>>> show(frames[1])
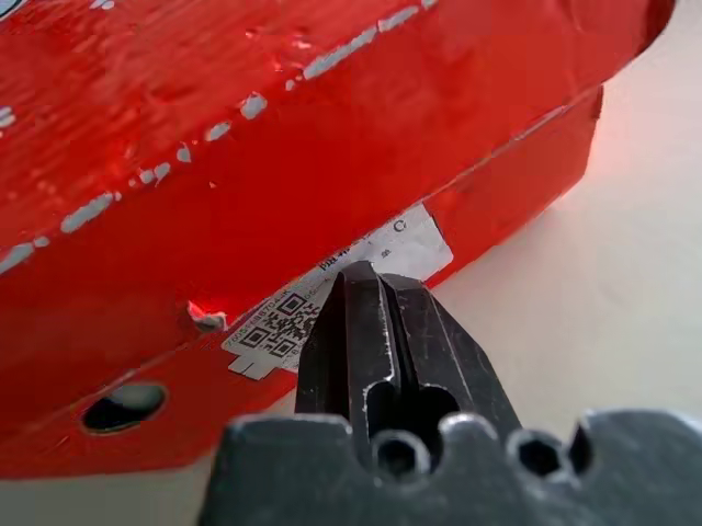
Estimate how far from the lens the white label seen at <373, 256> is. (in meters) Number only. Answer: 0.104
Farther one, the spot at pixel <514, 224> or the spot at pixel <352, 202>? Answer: spot at pixel <514, 224>
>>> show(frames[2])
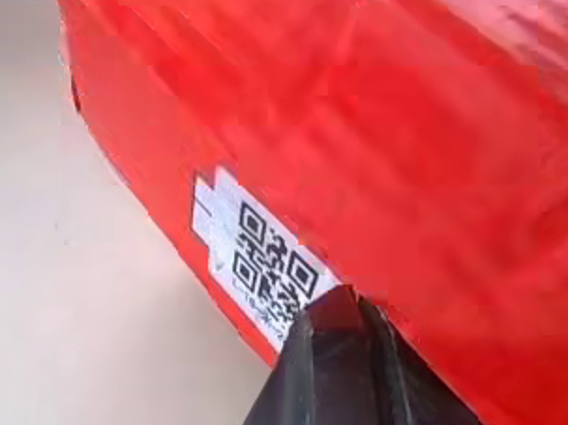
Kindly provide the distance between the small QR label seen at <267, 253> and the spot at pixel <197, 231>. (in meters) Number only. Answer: 0.021
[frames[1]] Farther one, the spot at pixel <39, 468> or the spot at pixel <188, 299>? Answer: spot at pixel <39, 468>
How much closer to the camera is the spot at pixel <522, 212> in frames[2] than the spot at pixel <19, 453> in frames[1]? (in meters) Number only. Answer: 0.028
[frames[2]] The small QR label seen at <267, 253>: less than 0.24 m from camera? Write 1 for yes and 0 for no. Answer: 1
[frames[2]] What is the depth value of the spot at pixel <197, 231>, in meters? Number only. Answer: 0.121
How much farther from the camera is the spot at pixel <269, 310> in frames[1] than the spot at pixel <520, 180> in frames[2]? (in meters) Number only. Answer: 0.035
